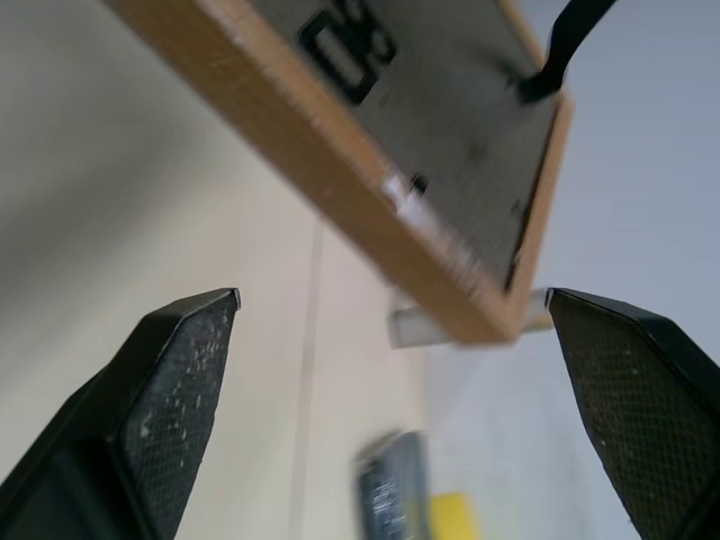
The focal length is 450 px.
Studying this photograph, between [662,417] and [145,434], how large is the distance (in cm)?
7.4

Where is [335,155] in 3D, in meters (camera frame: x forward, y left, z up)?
(0.102, 0.004, 0.026)

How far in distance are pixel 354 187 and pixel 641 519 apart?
0.084 metres

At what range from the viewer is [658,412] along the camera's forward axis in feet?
0.216

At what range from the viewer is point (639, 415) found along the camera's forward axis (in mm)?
70

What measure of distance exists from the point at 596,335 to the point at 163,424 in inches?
3.00

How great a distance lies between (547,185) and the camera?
0.632 feet

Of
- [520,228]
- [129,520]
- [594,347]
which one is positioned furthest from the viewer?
[520,228]

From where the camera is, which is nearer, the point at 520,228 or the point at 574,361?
the point at 574,361

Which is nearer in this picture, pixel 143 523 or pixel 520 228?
pixel 143 523

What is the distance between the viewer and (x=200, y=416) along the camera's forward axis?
0.258 feet

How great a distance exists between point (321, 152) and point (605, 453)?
0.084m

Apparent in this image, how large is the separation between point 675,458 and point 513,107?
0.550 feet

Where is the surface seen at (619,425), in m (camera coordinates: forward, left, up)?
(0.075, -0.045, -0.027)

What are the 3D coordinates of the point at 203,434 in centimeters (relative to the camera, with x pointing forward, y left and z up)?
(8.1, 2.8, -3.0)

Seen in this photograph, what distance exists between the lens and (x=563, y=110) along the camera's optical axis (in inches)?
9.16

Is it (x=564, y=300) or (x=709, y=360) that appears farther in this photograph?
(x=564, y=300)

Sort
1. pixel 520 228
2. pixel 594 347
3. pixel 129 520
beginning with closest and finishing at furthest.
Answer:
pixel 129 520, pixel 594 347, pixel 520 228

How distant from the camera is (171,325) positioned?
6.9 cm

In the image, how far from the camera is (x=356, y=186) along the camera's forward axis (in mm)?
107

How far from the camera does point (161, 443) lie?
63 mm

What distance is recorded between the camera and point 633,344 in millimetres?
71

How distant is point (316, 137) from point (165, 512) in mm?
77
